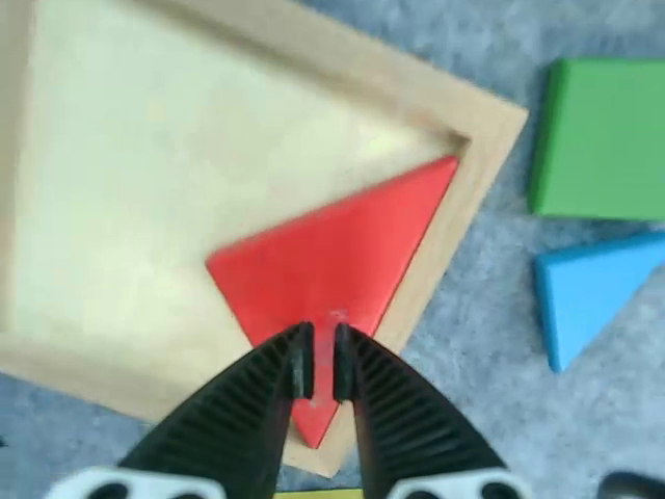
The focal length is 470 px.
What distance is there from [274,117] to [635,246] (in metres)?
0.094

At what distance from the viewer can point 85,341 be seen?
0.139 meters

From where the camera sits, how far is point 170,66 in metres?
0.109

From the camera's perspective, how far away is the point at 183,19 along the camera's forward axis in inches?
4.05

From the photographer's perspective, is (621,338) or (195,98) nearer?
(195,98)

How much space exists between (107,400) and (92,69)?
9.2cm

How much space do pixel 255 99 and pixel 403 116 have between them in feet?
0.115

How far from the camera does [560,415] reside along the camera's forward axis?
14.5cm

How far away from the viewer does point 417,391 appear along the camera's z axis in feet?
0.315

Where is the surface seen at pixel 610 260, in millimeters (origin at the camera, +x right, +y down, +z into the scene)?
(66, 3, 117)

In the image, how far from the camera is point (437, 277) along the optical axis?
0.395 ft

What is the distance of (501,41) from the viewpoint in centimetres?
10.7

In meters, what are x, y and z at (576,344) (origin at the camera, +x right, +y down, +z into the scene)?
(0.061, 0.025, 0.125)

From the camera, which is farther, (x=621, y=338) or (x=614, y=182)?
(x=621, y=338)

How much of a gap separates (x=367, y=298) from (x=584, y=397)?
3.01 inches

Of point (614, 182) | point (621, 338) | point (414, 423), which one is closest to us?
point (414, 423)

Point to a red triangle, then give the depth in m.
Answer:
(333,251), 0.118 m

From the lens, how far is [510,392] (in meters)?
0.143
